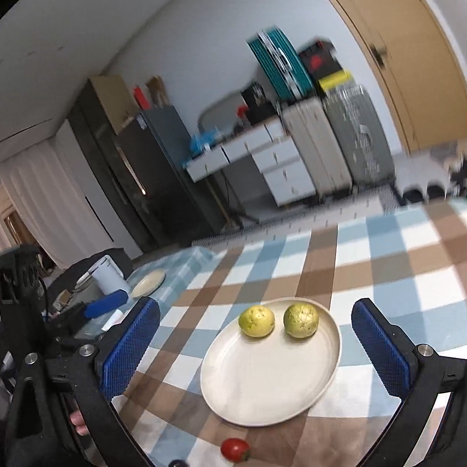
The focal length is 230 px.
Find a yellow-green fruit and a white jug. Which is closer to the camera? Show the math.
Yellow-green fruit: pixel (256, 322), depth: about 30.7 cm
White jug: pixel (106, 274), depth: about 99.7 cm
Compare the depths: 30.7 < 99.7
Answer: yellow-green fruit
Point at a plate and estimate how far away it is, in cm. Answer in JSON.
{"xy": [254, 382], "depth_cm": 26.0}
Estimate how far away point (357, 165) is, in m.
1.51
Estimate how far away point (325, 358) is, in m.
0.24
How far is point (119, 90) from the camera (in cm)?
202.7
